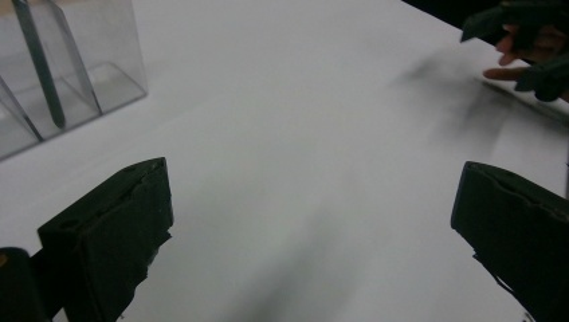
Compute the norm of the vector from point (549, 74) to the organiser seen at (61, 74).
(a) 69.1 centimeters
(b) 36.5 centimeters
(b)
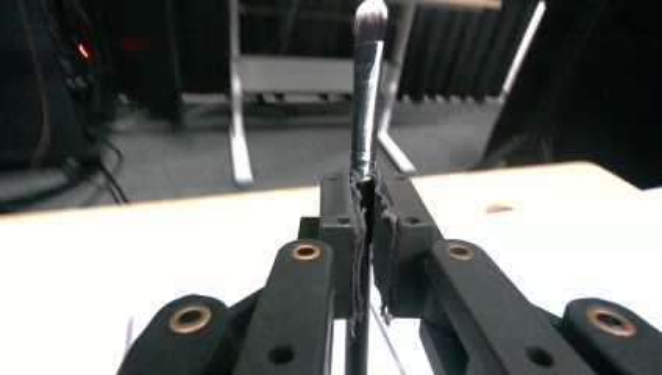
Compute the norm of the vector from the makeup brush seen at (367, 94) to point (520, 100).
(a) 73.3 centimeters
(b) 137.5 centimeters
(b)
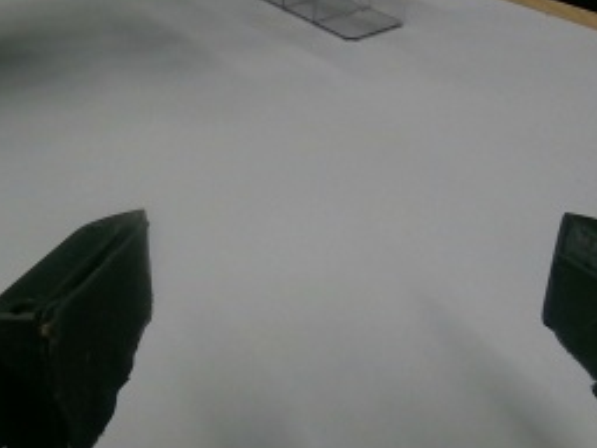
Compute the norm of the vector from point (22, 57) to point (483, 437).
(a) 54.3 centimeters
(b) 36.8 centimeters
(b)
